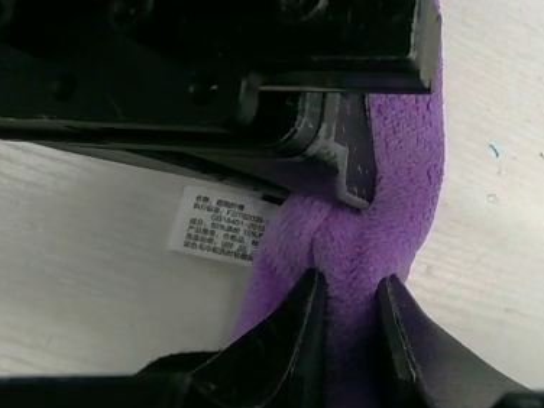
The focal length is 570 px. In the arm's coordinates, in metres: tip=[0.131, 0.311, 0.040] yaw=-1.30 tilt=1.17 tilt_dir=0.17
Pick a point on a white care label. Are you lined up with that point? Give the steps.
White care label: pixel (222, 222)
Where the gripper would land, going straight down: (352, 285)
Offset right in the picture ≈ -0.034 m
Offset up in the picture ≈ 0.022 m
Picture right, in the arm's axes = (cos(yaw), sin(yaw)) = (cos(-1.30), sin(-1.30)) = (0.267, -0.964)
Picture up, in the arm's axes = (-sin(yaw), cos(yaw)) = (0.964, 0.267)
Move = offset right × picture right + offset up × picture up = -0.034 × (0.267, -0.964) + 0.022 × (0.964, 0.267) = (0.012, 0.039) m
New position = tip + move = (0.131, 0.311) + (0.012, 0.039) = (0.143, 0.350) m
Distance to move = √(0.012² + 0.039²) = 0.041 m
Lined up (within 0.02 m)? 0.041 ≥ 0.02, so no
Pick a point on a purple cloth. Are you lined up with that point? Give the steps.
Purple cloth: pixel (356, 248)
Where the gripper would land, going straight down: (352, 285)
Offset right in the picture ≈ -0.004 m
Offset up in the picture ≈ 0.005 m
Picture right, in the arm's axes = (cos(yaw), sin(yaw)) = (cos(-1.30), sin(-1.30)) = (0.267, -0.964)
Picture up, in the arm's axes = (-sin(yaw), cos(yaw)) = (0.964, 0.267)
Move = offset right × picture right + offset up × picture up = -0.004 × (0.267, -0.964) + 0.005 × (0.964, 0.267) = (0.004, 0.005) m
New position = tip + move = (0.131, 0.311) + (0.004, 0.005) = (0.135, 0.316) m
Distance to move = √(0.004² + 0.005²) = 0.006 m
Lined up (within 0.02 m)? 0.006 < 0.02, so yes
